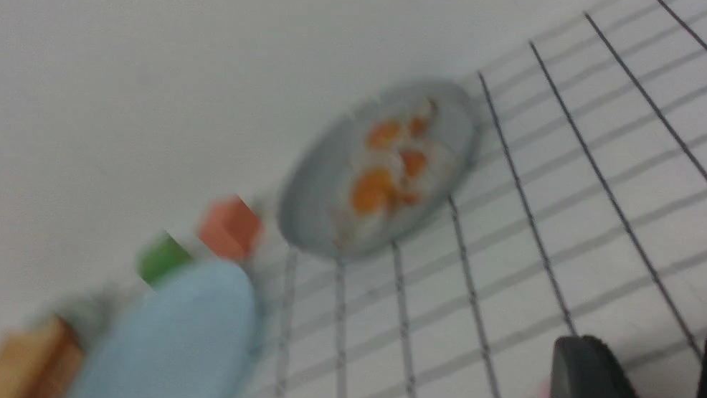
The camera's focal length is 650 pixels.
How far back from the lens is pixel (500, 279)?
15.4 inches
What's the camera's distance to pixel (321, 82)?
23.3 inches
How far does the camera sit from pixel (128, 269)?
28.7 inches
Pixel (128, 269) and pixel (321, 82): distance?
12.4 inches
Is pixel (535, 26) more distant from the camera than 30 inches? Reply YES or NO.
NO
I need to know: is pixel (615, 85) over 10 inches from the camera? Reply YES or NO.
YES
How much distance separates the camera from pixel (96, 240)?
27.8 inches
